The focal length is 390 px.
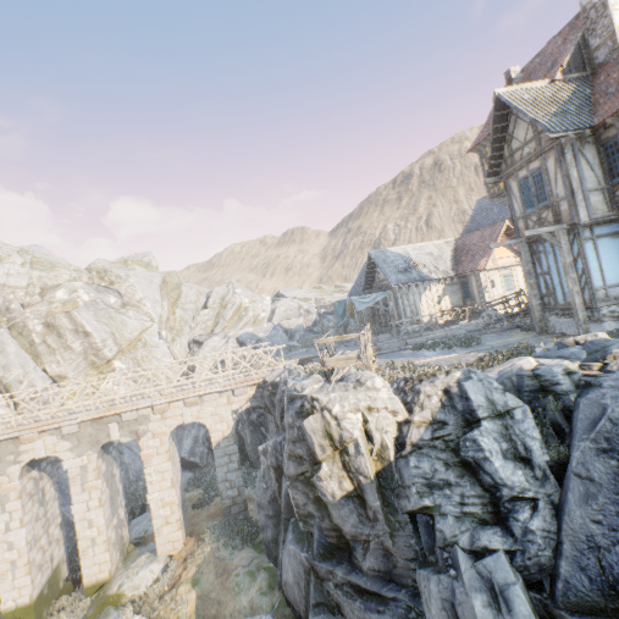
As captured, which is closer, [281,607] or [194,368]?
[281,607]

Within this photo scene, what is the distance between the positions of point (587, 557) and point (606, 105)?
1329cm

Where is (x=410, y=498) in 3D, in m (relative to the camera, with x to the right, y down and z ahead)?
(2.23, 4.20, 9.15)

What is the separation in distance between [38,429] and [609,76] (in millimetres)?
25705

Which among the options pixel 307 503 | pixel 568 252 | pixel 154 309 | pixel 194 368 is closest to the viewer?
pixel 307 503

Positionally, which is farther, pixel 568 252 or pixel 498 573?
pixel 568 252

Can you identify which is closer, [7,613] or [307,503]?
[307,503]

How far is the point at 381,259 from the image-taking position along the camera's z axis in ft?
98.0

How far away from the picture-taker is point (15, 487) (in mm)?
15872

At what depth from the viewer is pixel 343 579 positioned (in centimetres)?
1063

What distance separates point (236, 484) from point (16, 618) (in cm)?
972

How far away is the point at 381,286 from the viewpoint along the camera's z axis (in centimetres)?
3095

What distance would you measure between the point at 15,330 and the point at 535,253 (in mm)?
34438

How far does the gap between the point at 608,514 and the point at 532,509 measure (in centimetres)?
125

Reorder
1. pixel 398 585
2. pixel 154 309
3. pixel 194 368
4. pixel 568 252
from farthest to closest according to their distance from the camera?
1. pixel 154 309
2. pixel 194 368
3. pixel 568 252
4. pixel 398 585

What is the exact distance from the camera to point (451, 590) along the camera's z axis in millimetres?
8270

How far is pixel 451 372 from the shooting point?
34.9 ft

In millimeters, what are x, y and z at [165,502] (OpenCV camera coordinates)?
(-6395, 8433, 17385)

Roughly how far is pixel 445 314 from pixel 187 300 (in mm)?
26071

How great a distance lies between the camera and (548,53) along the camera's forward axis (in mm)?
17669

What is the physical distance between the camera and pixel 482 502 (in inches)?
343

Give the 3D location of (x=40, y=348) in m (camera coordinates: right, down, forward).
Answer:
(-21.13, 3.02, 29.75)

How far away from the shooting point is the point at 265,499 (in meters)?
15.5
